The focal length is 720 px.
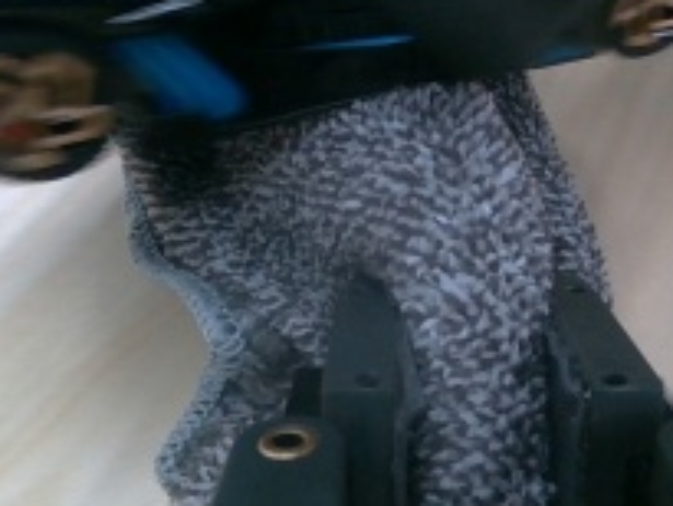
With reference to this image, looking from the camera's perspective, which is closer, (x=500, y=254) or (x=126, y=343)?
(x=500, y=254)

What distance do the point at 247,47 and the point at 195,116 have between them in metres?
0.01

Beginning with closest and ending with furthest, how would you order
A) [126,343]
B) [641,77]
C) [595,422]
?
[595,422] < [126,343] < [641,77]

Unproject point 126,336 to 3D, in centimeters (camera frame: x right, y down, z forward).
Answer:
(-4.2, 1.7, 14.8)

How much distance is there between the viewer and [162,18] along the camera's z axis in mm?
79

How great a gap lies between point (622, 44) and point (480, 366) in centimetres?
5.4

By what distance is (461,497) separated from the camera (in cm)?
7.8

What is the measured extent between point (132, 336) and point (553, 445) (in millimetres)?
95

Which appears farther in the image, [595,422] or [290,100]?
[290,100]

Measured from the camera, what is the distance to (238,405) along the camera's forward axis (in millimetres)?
98

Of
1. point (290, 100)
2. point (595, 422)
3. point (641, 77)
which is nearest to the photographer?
point (595, 422)

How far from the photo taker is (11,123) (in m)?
0.08

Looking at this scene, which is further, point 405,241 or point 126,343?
point 126,343

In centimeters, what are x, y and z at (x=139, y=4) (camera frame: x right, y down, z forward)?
(-2.1, -2.6, 7.8)

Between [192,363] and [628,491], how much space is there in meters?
0.09

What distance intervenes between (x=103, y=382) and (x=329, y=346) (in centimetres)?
7.9

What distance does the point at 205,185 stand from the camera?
0.10 meters

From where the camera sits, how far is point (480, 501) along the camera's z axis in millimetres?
78

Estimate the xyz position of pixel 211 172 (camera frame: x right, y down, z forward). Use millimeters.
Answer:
(-17, -11, 99)

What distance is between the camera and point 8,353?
0.15m

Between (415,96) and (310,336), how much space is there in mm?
34

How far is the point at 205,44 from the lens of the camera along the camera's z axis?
84 millimetres

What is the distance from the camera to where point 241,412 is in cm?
9.7
